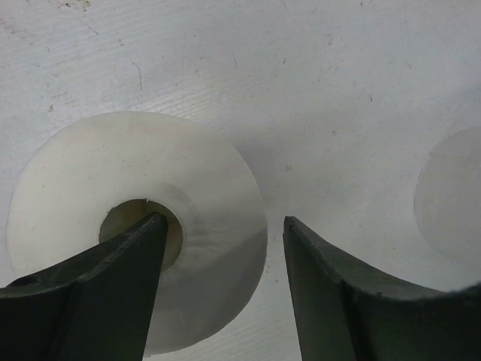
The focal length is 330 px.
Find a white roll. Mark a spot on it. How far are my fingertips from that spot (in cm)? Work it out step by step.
Where the fingertips would meet: at (222, 221), depth ≈ 14.9 cm
White roll: at (124, 157), depth ≈ 13.3 cm
Forward = object depth − fingertip depth = 13.3 − 14.9 = -1.6 cm
Right of the fingertips ≈ -4.0 cm
Down from the fingertips ≈ -2.8 cm
Total distance = √(forward² + right² + down²) = √((-1.6)² + (-4.0)² + (-2.8)²) = 5.1 cm
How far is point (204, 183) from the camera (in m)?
0.138
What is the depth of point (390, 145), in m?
0.251
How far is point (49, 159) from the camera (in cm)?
13.1
